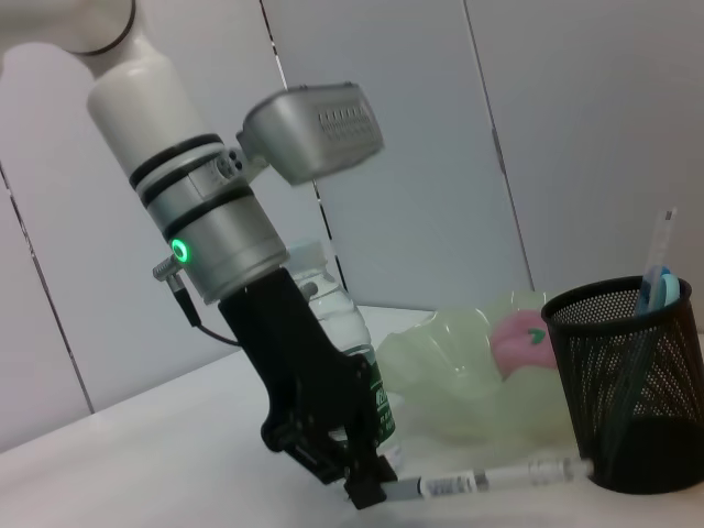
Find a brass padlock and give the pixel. Not in frame
Checking: how far is the pale green fruit plate located at (462, 369) from my camera right now? A rough figure will do. Write numbers in words. Sixty-one centimetres
